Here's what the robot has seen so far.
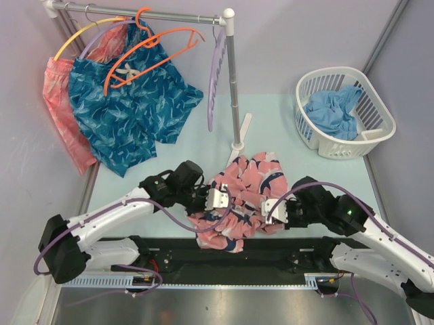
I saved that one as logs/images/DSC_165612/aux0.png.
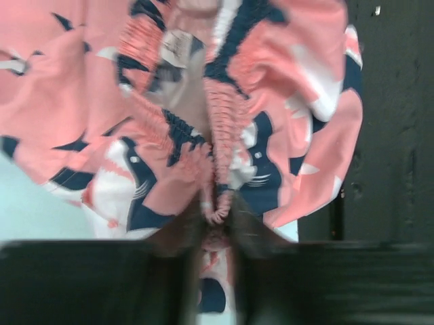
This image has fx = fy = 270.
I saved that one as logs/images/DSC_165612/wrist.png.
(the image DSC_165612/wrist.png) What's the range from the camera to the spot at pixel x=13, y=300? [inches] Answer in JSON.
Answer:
{"value_in": 1.2}
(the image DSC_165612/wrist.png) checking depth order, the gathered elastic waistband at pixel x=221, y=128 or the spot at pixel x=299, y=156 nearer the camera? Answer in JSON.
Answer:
{"value": "gathered elastic waistband at pixel x=221, y=128"}
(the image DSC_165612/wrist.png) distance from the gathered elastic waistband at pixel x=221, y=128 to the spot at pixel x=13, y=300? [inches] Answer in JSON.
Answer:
{"value_in": 4.4}
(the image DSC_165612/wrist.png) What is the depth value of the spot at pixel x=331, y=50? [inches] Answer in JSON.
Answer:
{"value_in": 6.2}
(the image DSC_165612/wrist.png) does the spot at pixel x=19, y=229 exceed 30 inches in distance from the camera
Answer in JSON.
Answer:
{"value": false}
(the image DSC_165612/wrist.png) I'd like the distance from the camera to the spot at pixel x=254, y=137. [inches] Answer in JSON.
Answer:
{"value_in": 5.8}
